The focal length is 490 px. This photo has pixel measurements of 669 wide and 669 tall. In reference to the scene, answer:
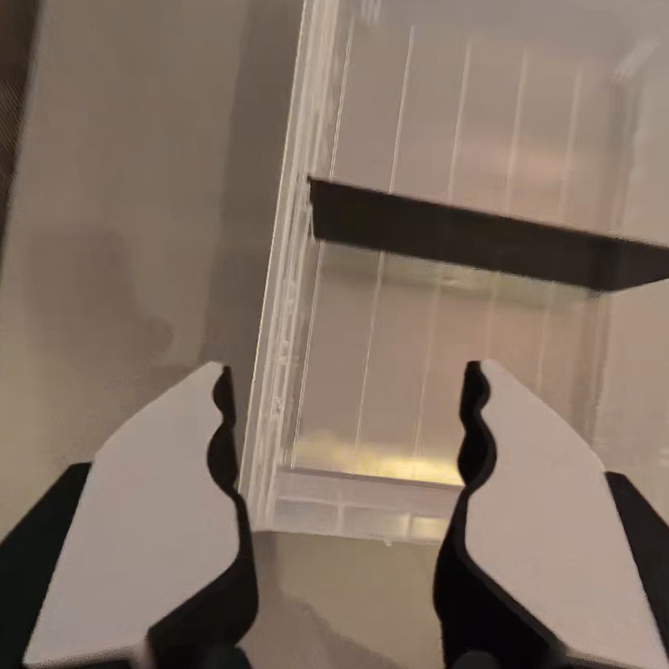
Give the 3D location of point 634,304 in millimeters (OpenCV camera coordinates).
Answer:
(178, -16, 284)

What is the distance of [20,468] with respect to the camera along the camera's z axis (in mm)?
253

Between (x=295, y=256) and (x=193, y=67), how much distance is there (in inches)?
5.11

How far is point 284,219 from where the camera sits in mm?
182

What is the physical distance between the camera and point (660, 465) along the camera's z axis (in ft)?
0.779

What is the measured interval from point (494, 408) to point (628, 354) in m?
0.223

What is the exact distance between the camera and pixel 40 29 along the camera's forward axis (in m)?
0.282

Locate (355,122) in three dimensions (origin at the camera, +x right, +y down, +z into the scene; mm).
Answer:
(13, -116, 293)

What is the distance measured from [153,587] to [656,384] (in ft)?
0.902

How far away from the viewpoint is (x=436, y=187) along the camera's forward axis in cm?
29.3

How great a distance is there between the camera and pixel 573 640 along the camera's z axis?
0.056m

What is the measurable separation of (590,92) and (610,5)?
54 millimetres

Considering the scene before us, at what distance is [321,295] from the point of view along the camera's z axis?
0.916ft

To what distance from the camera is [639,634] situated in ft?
0.186

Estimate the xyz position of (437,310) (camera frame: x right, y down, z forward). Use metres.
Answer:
(0.061, -0.011, 0.284)

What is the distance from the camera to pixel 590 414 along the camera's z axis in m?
0.285
